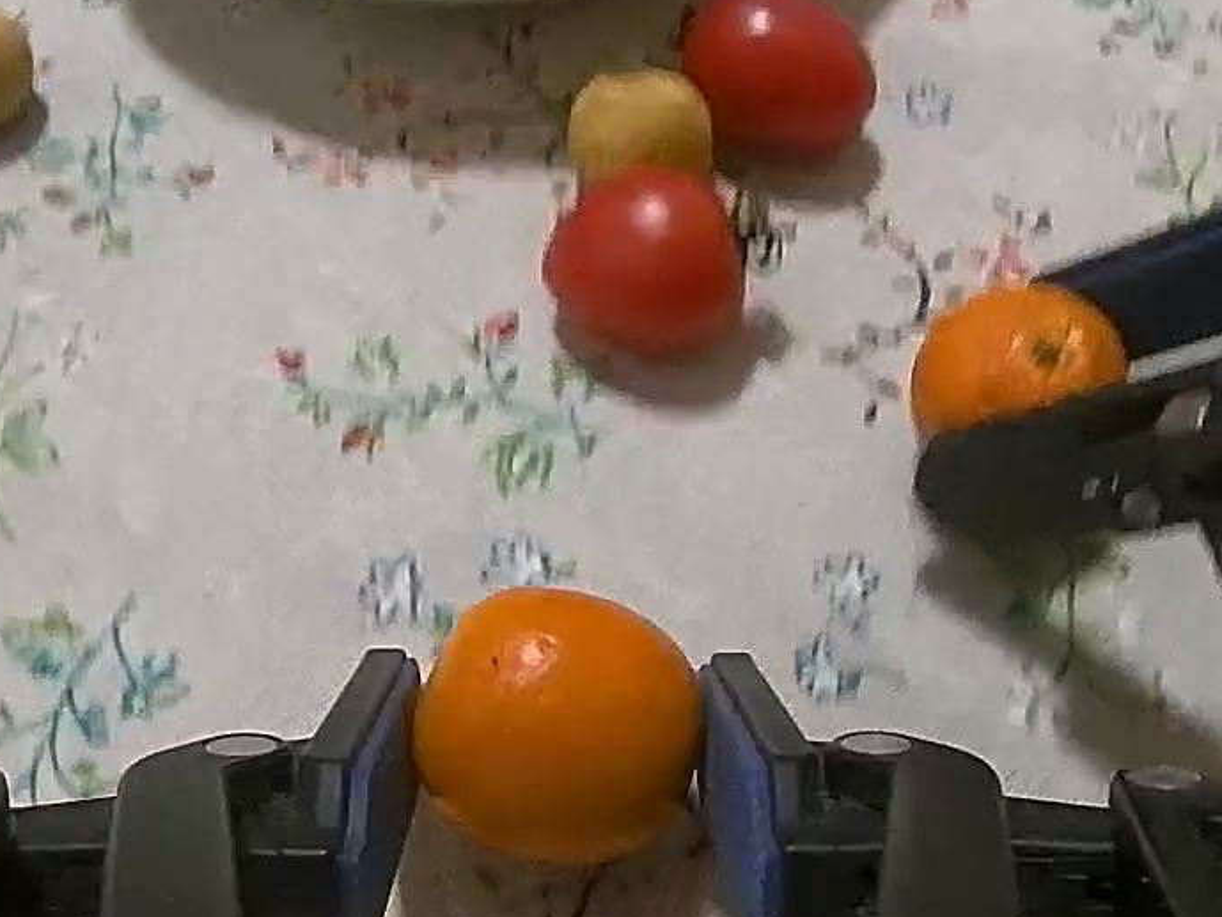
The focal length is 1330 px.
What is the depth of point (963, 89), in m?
0.247
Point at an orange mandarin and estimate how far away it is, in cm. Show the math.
Position in the image: (556, 724)
Opposite edges: (447, 638), (671, 832)
Size in pixels = sqrt((671 - 447)**2 + (832 - 638)**2) = 296 px
Real size ~ 3.3 cm
Distance = focal length * real size / size in pixels = 1330 * 3.3 / 296 = 14.8 cm
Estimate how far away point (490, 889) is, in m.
0.162
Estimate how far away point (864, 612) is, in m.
0.185
